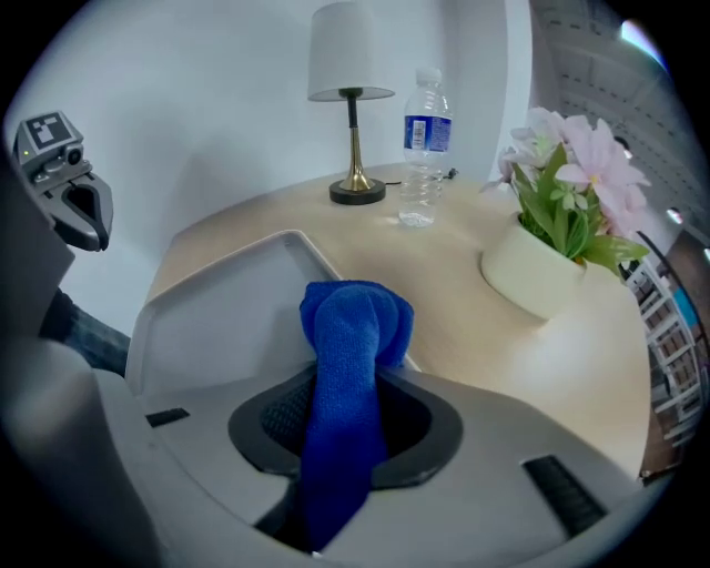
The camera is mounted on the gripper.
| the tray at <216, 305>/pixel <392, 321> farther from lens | tray at <216, 305> |
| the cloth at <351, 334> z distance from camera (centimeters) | 9 |
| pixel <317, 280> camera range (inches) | 7 |
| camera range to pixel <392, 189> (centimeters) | 38 |
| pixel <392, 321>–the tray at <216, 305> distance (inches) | 8 |
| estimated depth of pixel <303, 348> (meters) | 0.13 |
